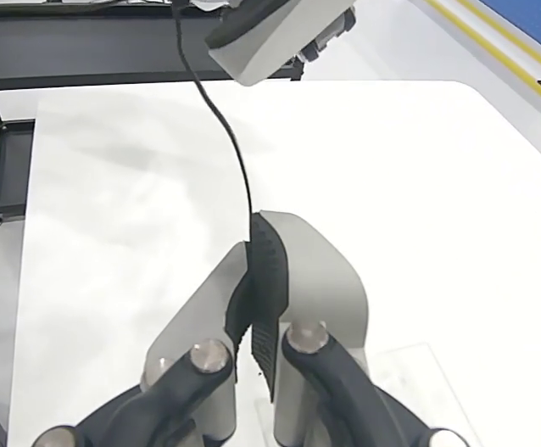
I need the actual distance from point [511, 220] to point [517, 406], not the on-screen one. Reply in plain English.
The real-world distance between point [511, 220] and point [517, 406] is approximately 19.4 centimeters.
How far is point [408, 320] from point [10, 339]? Reply in plain English.
The distance of point [408, 320] from point [10, 339] is about 70.5 centimeters.
How far is point [511, 220] from me, looking through this camera? Reply in plain English.
Measured from the camera, point [511, 220] is 41.9 centimeters away.
Given 72 centimeters, is point [87, 311] nearer the camera than that? Write 1 for yes and 0 for no.
1
